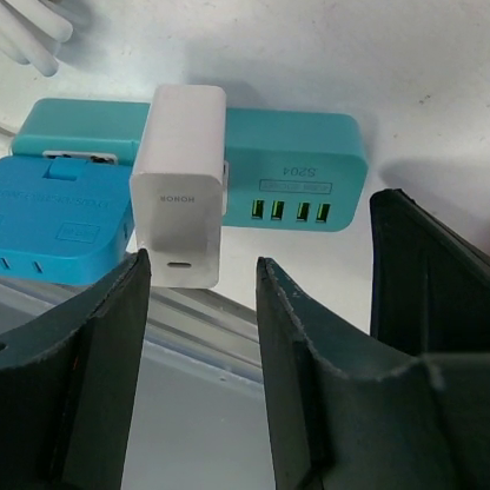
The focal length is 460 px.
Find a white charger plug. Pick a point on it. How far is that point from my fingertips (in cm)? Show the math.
Where the fingertips would meet: at (202, 265), depth ~ 14.9 cm
White charger plug: at (179, 166), depth ~ 14.0 cm
Ahead = object depth - fingertip depth = 14.0 - 14.9 = -0.9 cm
Right of the fingertips ~ -0.7 cm
Down from the fingertips ~ -3.1 cm
Distance = sqrt(ahead**2 + right**2 + down**2) = sqrt((-0.9)**2 + (-0.7)**2 + (-3.1)**2) = 3.3 cm
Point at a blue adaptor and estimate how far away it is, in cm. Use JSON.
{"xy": [46, 219], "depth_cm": 17.0}
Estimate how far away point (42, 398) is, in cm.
6.0
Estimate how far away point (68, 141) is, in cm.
19.7
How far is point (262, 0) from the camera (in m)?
0.18
